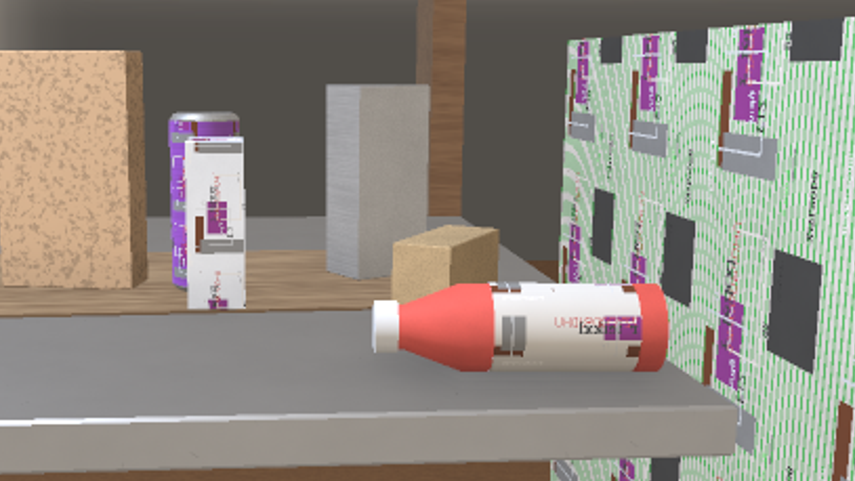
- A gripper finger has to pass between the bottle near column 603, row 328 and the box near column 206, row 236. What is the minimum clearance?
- Roughly 0.158 meters
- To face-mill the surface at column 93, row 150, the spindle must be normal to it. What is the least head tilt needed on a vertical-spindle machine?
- Roughly 90°
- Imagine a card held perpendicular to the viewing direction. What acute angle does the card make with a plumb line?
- Roughly 9°
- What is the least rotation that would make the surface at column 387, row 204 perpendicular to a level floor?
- Roughly 0°
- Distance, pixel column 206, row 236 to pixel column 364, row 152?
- Roughly 0.168 meters
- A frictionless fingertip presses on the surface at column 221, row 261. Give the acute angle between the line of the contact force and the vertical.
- Roughly 90°
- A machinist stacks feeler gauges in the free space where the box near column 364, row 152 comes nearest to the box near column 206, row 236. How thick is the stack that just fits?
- Roughly 0.105 meters
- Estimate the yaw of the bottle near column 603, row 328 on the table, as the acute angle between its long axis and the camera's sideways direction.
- Roughly 6°
